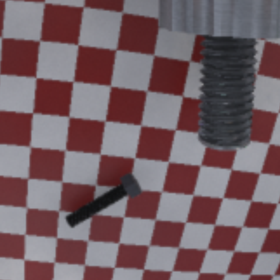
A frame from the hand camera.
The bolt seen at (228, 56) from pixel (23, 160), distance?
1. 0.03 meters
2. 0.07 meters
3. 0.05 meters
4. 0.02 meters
2
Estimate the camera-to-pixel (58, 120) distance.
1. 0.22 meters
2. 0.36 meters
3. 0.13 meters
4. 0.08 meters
3
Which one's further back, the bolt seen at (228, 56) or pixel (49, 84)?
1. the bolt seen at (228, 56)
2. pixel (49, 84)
2
